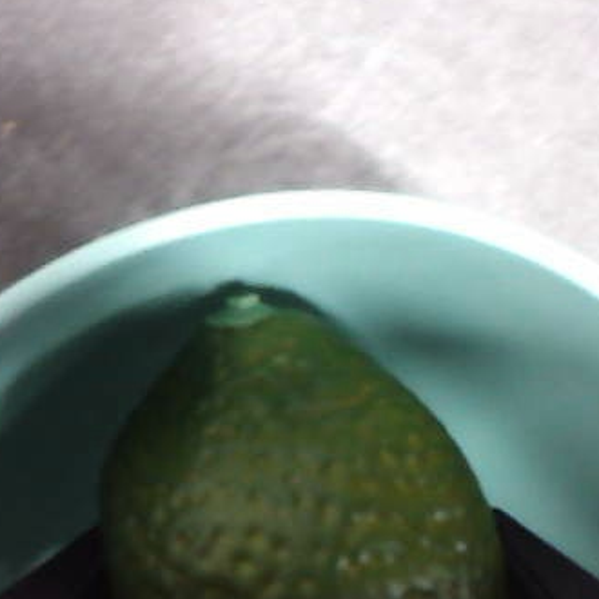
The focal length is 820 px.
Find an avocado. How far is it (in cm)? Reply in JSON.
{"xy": [302, 545], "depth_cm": 8.4}
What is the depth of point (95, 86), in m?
0.145
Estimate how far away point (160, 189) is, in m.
0.147
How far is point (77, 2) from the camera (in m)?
0.145
